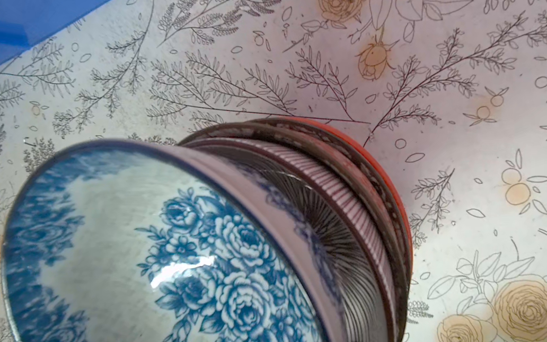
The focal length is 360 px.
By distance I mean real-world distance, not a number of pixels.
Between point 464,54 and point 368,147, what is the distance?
7.2cm

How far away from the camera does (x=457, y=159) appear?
188 millimetres

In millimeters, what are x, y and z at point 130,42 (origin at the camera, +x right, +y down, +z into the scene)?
(-96, -84, 271)

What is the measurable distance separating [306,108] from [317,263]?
0.149m

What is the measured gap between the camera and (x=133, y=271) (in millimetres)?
152

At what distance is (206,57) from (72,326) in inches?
6.39

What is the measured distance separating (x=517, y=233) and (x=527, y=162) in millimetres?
38

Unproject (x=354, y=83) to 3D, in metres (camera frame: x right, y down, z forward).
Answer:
(0.049, -0.049, 0.207)

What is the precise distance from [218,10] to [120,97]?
3.82 inches

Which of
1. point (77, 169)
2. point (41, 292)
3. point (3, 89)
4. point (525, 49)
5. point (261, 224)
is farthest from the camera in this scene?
point (3, 89)

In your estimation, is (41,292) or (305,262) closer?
(305,262)

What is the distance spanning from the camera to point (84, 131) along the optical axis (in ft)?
0.990

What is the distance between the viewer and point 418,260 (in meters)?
0.206

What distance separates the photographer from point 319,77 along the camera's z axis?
0.708ft

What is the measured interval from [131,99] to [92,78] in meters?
0.036

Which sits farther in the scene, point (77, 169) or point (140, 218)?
point (140, 218)

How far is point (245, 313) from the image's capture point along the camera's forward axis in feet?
0.495

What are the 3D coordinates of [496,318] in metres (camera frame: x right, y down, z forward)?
(0.131, 0.082, 0.192)

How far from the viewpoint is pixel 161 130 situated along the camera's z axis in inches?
10.69

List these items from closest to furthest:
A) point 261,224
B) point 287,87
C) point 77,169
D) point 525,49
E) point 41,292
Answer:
point 261,224 → point 77,169 → point 41,292 → point 525,49 → point 287,87

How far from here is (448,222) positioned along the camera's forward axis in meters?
0.195

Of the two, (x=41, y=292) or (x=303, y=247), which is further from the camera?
(x=41, y=292)

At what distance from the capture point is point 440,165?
0.193m
